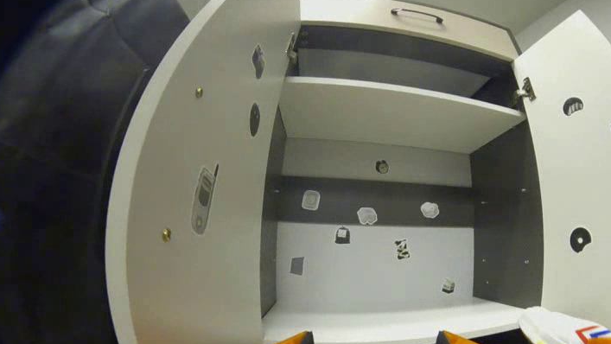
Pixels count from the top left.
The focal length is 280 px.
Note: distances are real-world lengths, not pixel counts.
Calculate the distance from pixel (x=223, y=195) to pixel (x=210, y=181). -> ~3.0 cm
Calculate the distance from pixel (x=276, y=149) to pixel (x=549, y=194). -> ~49.7 cm
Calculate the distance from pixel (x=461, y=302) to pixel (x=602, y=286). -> ~34.6 cm
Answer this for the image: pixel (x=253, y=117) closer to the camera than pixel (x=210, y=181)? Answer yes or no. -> no
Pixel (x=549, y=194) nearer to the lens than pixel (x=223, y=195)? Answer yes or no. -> no
